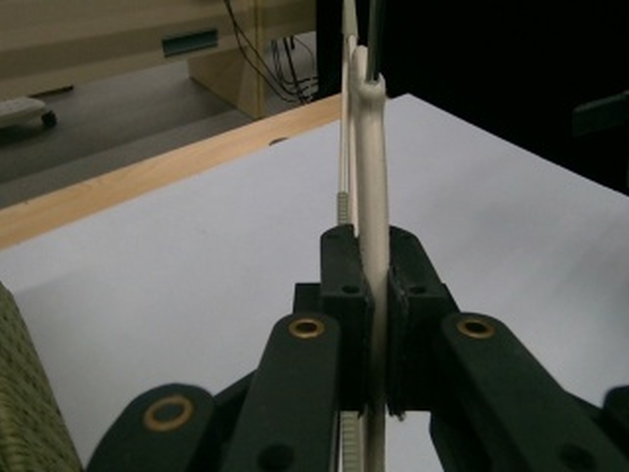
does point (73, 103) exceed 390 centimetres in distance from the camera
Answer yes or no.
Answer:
No
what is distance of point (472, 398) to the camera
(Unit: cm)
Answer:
5.6
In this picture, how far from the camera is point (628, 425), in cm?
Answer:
5.0
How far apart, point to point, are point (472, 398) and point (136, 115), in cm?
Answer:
202.4
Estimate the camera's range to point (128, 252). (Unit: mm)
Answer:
417
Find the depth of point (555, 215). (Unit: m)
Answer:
0.498
